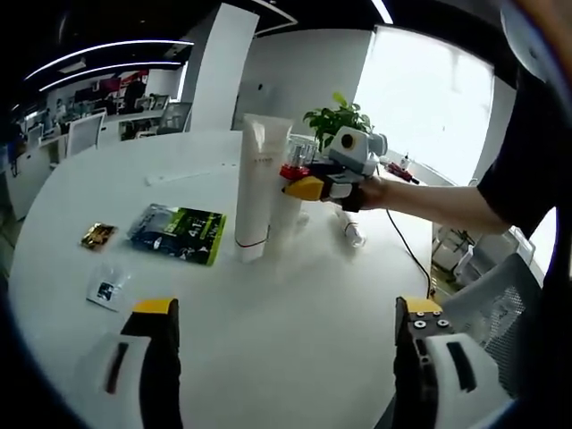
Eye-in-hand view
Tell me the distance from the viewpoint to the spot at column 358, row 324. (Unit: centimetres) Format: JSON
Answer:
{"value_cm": 19.9}
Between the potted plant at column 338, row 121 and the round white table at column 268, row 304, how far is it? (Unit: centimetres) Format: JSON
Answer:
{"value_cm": 90.0}
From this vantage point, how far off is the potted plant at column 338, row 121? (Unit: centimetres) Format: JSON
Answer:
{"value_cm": 84.2}
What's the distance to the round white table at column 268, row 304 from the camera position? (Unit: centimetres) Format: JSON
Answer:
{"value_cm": 20.4}
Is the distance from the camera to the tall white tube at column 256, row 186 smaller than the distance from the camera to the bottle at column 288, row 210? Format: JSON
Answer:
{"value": true}
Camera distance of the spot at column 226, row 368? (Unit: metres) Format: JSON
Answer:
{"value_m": 0.126}
